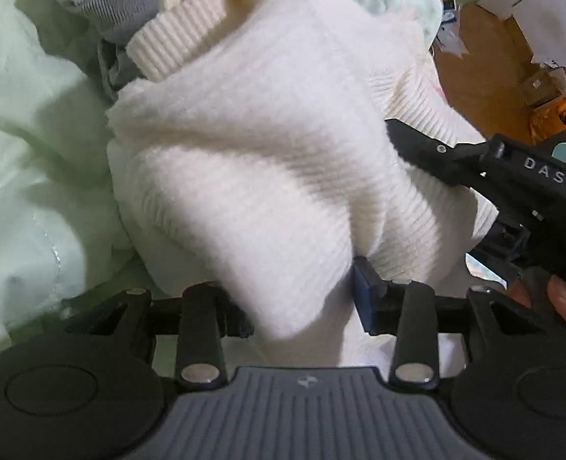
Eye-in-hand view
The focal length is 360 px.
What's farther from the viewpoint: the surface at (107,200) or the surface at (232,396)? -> The surface at (107,200)
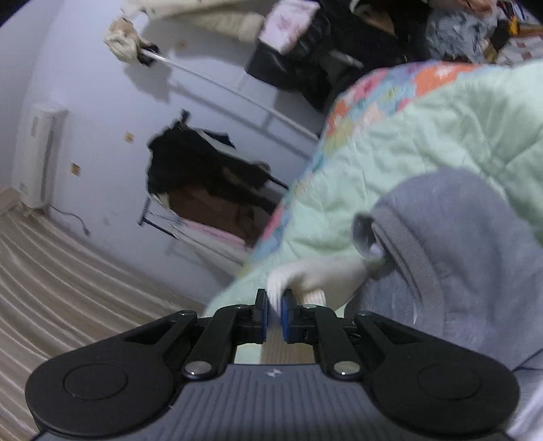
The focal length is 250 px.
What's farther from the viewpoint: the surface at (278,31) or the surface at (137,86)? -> The surface at (137,86)
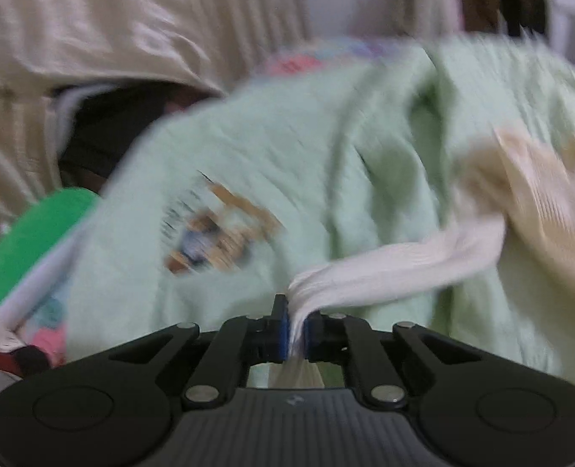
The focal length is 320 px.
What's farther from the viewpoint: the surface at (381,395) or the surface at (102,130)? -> The surface at (102,130)
